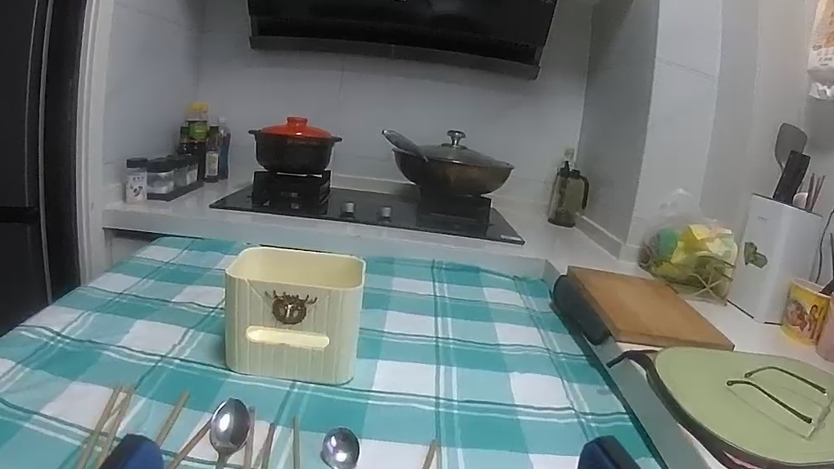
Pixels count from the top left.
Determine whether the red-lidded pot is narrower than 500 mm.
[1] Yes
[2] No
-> 1
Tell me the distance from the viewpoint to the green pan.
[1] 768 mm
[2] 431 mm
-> 2
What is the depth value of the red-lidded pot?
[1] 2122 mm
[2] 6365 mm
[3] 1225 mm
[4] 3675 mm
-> 3
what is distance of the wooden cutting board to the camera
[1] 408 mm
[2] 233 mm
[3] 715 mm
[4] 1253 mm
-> 3
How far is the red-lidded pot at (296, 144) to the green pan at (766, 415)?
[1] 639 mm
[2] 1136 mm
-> 2
